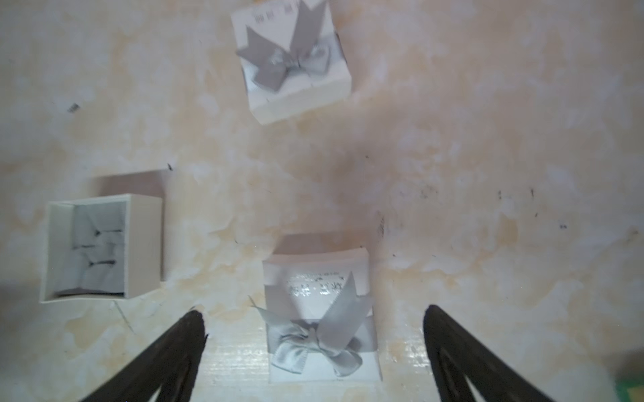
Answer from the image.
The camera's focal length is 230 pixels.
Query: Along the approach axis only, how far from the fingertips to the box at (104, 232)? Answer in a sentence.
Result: That'd be 10.9 centimeters.
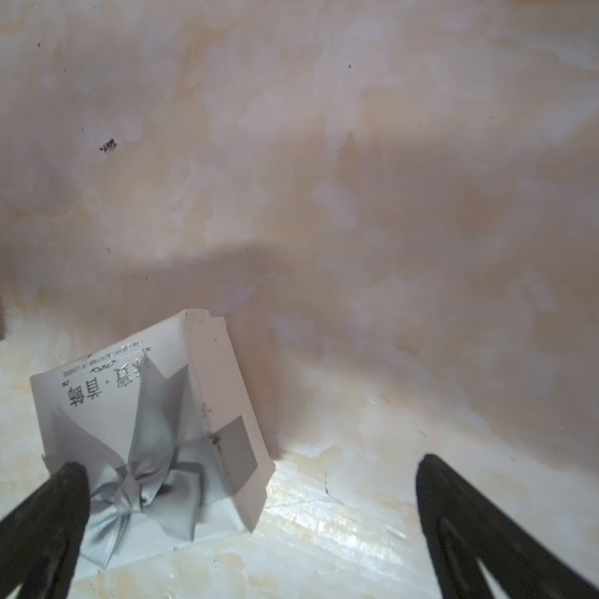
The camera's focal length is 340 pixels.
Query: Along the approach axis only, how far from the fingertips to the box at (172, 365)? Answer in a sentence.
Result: That'd be 3.5 centimeters.
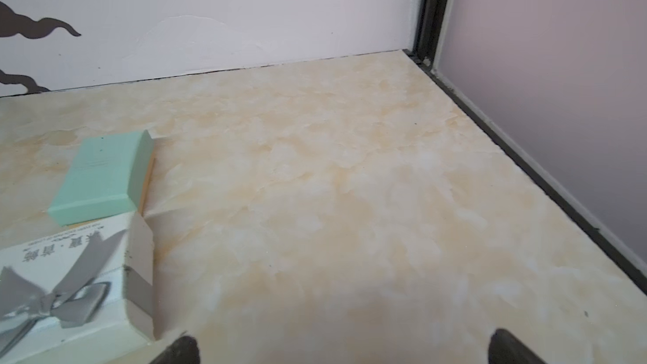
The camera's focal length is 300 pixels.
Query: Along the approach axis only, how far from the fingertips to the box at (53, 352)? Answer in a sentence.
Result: That'd be 2.9 centimeters.
